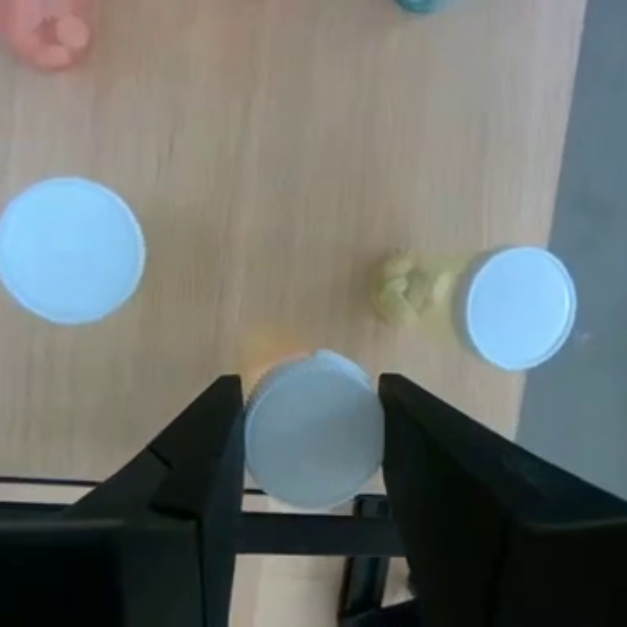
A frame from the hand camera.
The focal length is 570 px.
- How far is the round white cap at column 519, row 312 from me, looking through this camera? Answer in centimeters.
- approx. 12.0 cm
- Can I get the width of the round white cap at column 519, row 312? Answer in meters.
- approx. 0.026 m
